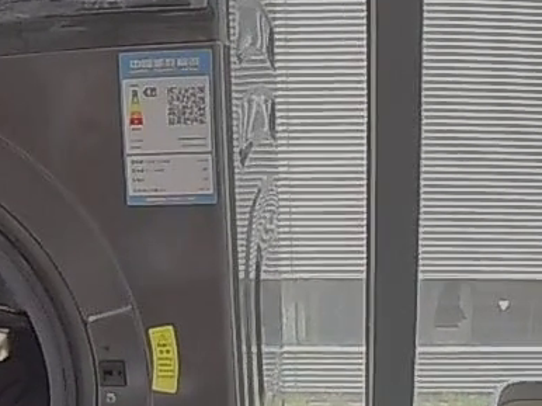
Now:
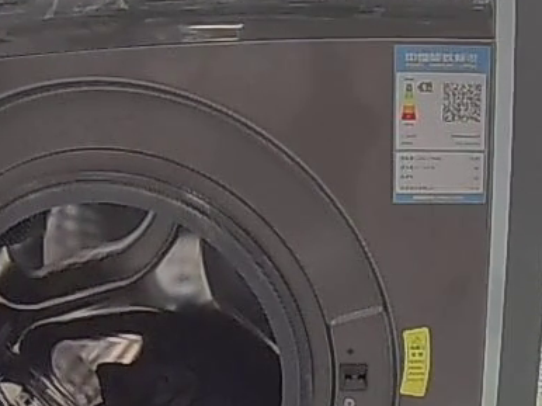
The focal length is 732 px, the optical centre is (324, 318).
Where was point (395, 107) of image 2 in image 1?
[123, 113]
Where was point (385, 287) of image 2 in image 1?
[130, 286]
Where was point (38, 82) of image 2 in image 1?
out of view
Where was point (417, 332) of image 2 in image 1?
[163, 330]
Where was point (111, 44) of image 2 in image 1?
out of view
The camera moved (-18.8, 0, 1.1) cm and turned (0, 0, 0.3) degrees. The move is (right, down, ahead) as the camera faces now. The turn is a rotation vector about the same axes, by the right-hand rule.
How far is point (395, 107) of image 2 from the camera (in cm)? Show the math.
In image 1: (123, 113)
Lens distortion: too large to triangulate
Depth ≈ 48.2 cm
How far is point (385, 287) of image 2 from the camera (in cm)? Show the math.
In image 1: (130, 286)
Lens distortion: small
With the camera's turn undone = (130, 286) rotated by (0, 0, -0.3) degrees = (130, 287)
Shift in x = 130 - 385 = -255 px
Pixels from centre = 130 - 324 = -194 px
Depth = (focal length · move right - pixels from centre · move ahead) / shift = (732 · (-18.8) - (-194) · 1.1) / (-255) = (-13761.6 - (-213.4)) / (-255) = -13548.2 / (-255) = 53.1 cm
